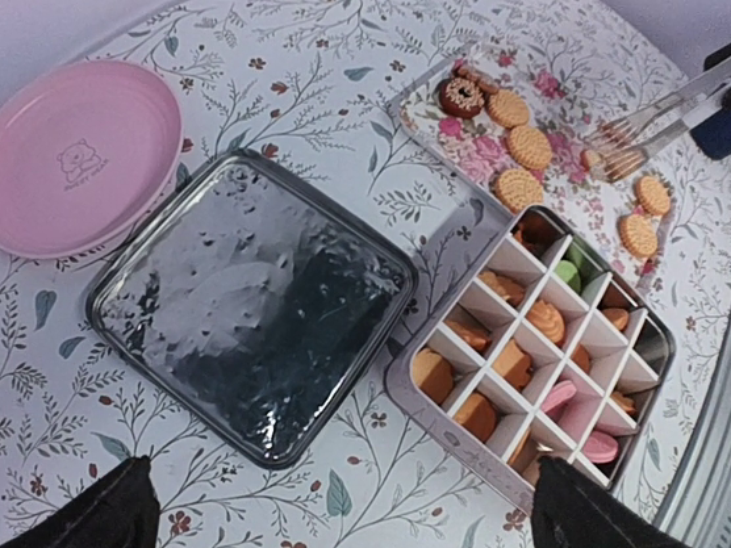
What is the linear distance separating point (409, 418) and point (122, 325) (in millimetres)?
211

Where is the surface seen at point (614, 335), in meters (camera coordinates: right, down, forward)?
(0.192, 0.048, 0.307)

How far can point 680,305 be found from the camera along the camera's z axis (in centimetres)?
39.6

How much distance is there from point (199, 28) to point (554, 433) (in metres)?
0.485

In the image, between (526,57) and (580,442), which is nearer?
(580,442)

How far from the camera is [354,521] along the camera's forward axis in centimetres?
27.0

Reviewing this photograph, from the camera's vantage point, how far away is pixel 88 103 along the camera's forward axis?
330 mm

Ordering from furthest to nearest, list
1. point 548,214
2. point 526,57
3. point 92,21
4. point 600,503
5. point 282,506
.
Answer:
1. point 526,57
2. point 92,21
3. point 548,214
4. point 282,506
5. point 600,503

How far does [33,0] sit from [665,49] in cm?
91.0

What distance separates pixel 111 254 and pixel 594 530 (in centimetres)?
33.3

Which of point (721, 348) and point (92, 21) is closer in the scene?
point (92, 21)

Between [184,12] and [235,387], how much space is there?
1.291 ft

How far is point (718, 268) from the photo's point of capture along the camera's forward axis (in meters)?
0.433

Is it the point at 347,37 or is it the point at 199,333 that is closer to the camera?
the point at 199,333

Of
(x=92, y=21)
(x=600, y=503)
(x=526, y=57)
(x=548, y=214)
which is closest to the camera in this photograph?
(x=600, y=503)

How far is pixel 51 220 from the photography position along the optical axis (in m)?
0.291

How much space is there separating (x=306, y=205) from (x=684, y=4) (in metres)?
0.735

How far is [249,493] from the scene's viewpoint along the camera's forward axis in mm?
263

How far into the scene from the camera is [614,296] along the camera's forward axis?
330 millimetres

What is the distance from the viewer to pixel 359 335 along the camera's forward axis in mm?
315

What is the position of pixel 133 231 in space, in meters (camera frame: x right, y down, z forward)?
(-0.175, -0.031, 0.307)

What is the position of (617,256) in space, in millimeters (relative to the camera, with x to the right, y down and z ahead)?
(247, -15, 393)

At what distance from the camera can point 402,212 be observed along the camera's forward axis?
14.25 inches
